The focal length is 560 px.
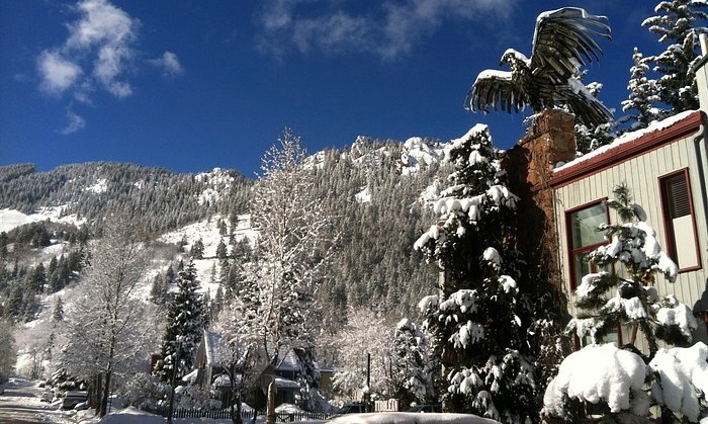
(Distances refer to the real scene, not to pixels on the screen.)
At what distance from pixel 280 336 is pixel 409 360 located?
25621 mm

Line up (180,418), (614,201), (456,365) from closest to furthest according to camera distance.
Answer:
1. (614,201)
2. (456,365)
3. (180,418)

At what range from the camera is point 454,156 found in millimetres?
15859

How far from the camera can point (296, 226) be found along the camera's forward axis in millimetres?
15992

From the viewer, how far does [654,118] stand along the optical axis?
25484 mm

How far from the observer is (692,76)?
21500mm

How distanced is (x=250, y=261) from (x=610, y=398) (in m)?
11.3

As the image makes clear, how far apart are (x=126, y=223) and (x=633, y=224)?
2811 cm

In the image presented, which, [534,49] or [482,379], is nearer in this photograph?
[482,379]

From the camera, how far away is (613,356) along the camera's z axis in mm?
7875

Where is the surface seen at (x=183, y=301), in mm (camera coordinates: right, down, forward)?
(-16119, 8418, 52906)

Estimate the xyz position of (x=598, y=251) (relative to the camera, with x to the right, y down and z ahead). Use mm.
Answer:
(4315, 697, 9883)

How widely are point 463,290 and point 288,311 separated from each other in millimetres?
5030

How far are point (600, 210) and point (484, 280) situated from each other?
3173 millimetres

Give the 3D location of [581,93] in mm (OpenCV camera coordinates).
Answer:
(6983, -3639, 17203)

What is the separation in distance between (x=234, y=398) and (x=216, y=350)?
16743 mm

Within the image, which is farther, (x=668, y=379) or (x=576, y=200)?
(x=576, y=200)

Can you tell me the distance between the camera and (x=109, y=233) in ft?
101

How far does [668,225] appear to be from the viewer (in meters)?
10.9

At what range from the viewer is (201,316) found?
53.0 metres

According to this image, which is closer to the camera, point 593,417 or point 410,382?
point 593,417

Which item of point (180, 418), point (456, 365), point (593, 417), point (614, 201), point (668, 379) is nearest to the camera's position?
point (668, 379)

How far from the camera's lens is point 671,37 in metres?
24.7
